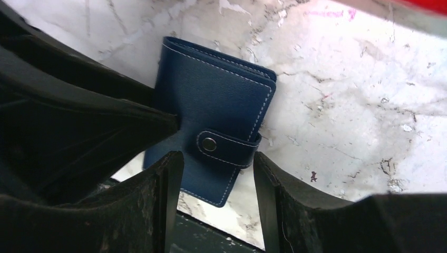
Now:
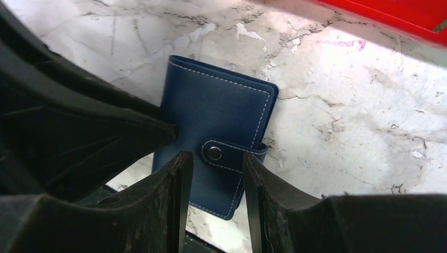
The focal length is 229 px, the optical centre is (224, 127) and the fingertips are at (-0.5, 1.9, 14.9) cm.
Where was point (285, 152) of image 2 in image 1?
[275, 131]
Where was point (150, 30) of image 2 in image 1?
[126, 7]
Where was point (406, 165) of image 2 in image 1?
[396, 139]
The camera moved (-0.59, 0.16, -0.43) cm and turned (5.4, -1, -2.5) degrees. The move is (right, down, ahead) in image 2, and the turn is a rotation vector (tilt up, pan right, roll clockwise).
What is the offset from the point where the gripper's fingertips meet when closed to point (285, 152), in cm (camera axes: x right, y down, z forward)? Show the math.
Match in image 1: (275, 131)
Lens distortion: small
Without the rotation = (275, 131) rotated by (-5.4, 1, 2.5) degrees = (279, 155)
Shift in x = 279 - 285 = -6 px, too small to triangulate
Estimated depth ≈ 16.2 cm
Right of the camera = (x - centre x) · depth / focal length = (285 - 224) · 16.2 / 229 = 4.3 cm
Down from the camera = (y - centre y) · depth / focal length = (152 - 127) · 16.2 / 229 = 1.8 cm
From the fingertips = (right, down, depth) - fingertips = (4.3, 1.8, 16.2) - (-0.5, 1.9, 14.9) = (4.8, -0.1, 1.3) cm
Would the fingertips close on that exact spot? maybe
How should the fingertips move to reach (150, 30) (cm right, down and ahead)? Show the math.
Match in image 1: (126, 7)
Lens distortion: small
Without the rotation = (126, 7) rotated by (-5.4, 1, 2.5) degrees = (139, 30)
Shift in x = 139 - 150 = -11 px
Pixels from centre = 139 - 224 = -85 px
Depth = (focal length · move right - pixels from centre · move ahead) / shift = (229 · (-0.59) - (-85) · (-0.43)) / (-11) = (-135.11 - 36.55) / (-11) = -171.66 / (-11) = 15.6 cm
Right of the camera = (x - centre x) · depth / focal length = (150 - 224) · 15.6 / 229 = -5.0 cm
Down from the camera = (y - centre y) · depth / focal length = (30 - 127) · 15.6 / 229 = -6.6 cm
From the fingertips = (right, down, depth) - fingertips = (-5.0, -6.6, 15.6) - (-0.5, 1.9, 14.9) = (-4.5, -8.5, 0.7) cm
Would the fingertips close on that exact spot? no
